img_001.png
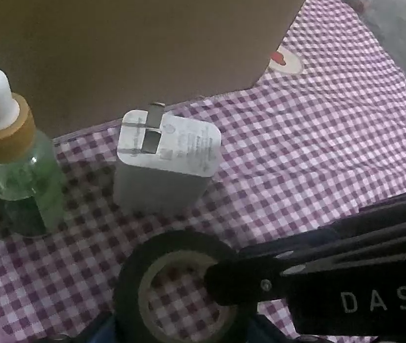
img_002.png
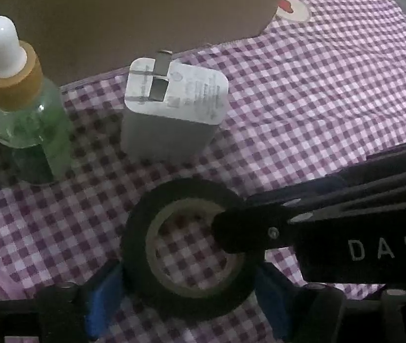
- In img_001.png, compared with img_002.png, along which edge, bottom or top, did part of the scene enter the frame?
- Top
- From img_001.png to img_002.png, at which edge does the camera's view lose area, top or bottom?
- Top
